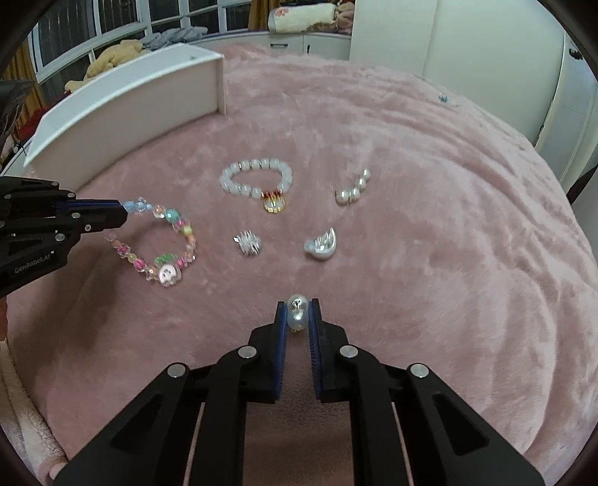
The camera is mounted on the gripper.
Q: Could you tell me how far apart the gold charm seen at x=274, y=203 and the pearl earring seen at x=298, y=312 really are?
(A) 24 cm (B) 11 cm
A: (B) 11 cm
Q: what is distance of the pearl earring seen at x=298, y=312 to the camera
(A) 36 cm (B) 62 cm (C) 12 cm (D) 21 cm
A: (C) 12 cm
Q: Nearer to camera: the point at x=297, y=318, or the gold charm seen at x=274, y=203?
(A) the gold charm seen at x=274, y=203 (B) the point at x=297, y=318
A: (B) the point at x=297, y=318
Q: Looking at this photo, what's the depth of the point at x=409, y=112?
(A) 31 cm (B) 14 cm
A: (A) 31 cm
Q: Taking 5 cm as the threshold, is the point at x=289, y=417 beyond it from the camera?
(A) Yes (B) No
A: (A) Yes
